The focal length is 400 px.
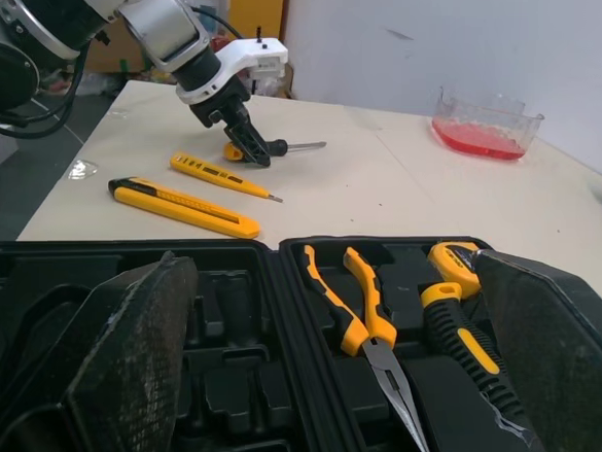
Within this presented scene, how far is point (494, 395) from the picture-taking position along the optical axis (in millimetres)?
216

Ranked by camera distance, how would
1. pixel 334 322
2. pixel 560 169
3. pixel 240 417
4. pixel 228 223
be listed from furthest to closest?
pixel 560 169 → pixel 228 223 → pixel 334 322 → pixel 240 417

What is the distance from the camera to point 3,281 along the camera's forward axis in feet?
0.81

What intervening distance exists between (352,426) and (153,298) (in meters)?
0.14

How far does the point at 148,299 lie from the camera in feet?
0.23

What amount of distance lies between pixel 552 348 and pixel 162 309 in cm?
7.0

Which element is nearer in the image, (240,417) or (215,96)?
(240,417)

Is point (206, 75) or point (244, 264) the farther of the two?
point (206, 75)

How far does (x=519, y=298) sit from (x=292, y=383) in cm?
14.6

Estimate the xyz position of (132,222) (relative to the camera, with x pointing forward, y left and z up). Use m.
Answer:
(0.336, 0.140, 0.003)

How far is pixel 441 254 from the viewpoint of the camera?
0.32 m

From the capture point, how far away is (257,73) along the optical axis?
426mm

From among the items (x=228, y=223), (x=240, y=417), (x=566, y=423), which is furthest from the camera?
(x=228, y=223)

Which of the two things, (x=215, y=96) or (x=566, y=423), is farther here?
(x=215, y=96)

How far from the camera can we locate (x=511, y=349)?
3.19 inches

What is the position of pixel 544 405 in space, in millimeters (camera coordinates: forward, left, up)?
(69, -43, -32)

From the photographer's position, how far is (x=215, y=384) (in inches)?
7.82

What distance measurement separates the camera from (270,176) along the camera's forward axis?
17.60 inches

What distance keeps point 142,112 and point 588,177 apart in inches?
27.18

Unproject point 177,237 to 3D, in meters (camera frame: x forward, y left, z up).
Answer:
(0.329, 0.101, -0.009)

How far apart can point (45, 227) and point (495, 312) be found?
33.0 cm

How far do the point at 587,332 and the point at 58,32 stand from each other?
1.319ft

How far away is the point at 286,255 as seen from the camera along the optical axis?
28.5 cm
